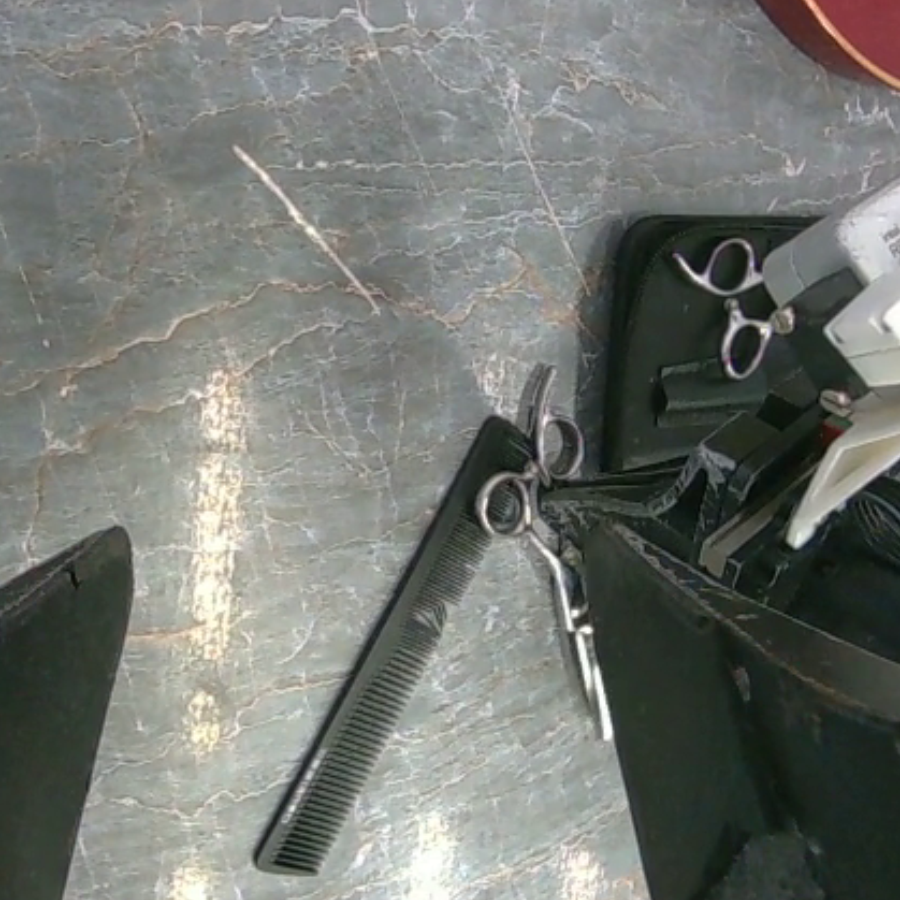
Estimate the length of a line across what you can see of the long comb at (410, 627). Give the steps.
Physical size ≈ 18.4 cm
Opposite edges: (281, 872), (516, 428)
Apparent size = sqrt((516 - 281)^2 + (872 - 428)^2) = 502 px
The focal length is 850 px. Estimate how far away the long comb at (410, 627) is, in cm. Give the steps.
Distance from the camera = focal length * physical size / apparent size = 850 * 18.4 / 502 = 31.2 cm
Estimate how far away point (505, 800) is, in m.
0.35
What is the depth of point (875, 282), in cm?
16.0
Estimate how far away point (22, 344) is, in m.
0.23
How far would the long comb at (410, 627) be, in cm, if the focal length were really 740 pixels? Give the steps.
Distance from the camera = focal length * physical size / apparent size = 740 * 18.4 / 502 = 27.1 cm
